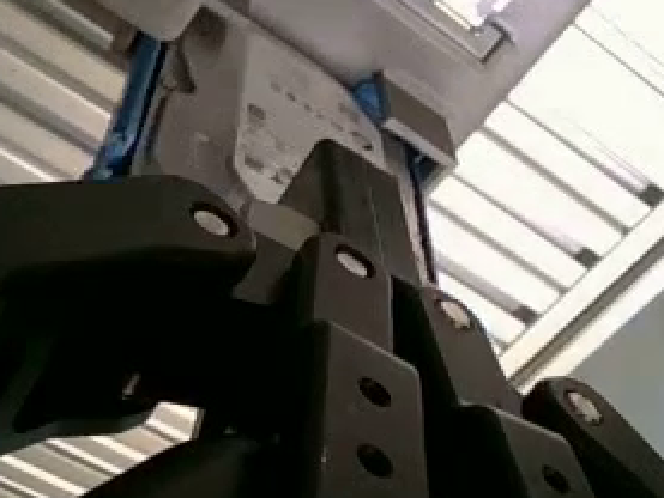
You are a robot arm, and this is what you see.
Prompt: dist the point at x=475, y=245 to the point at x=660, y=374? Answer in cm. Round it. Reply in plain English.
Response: Roughly 123 centimeters in a straight line.

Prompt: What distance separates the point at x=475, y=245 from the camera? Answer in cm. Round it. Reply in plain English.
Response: 42 centimeters or so.

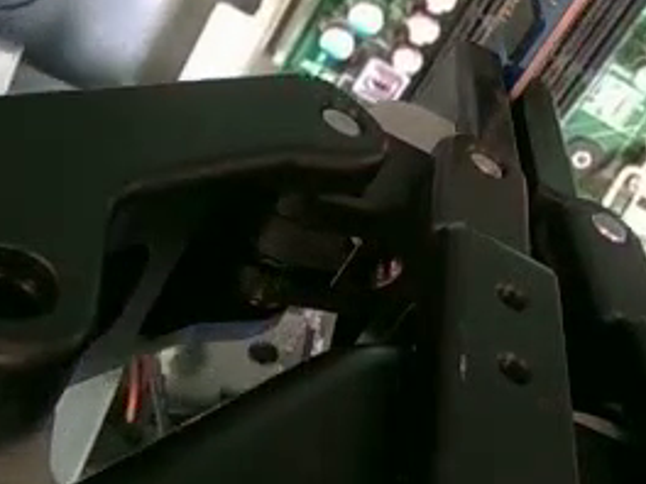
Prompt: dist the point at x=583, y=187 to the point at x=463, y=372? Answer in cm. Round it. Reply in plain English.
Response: Roughly 19 centimeters in a straight line.

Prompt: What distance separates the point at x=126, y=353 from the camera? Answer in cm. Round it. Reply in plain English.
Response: 10 centimeters or so.

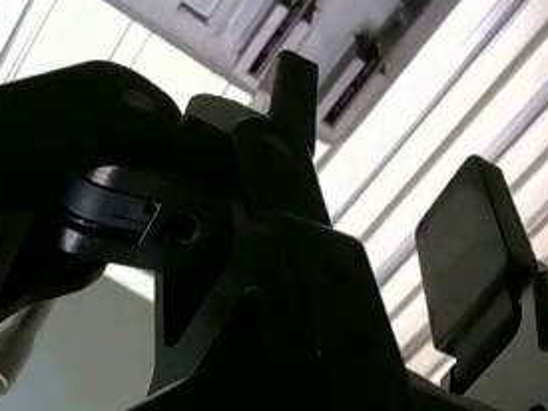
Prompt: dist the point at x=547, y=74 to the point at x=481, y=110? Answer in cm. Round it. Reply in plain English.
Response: Roughly 3 centimeters in a straight line.

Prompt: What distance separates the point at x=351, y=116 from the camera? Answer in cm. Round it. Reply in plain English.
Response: 31 centimeters or so.

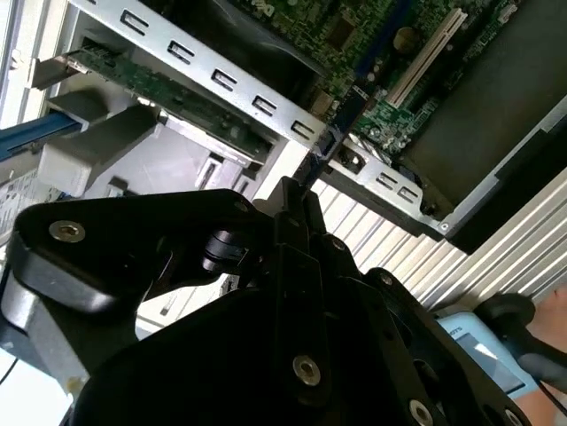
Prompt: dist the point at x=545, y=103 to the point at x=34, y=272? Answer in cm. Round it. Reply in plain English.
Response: Roughly 27 centimeters in a straight line.

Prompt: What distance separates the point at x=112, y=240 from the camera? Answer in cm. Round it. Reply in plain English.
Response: 8 centimeters or so.

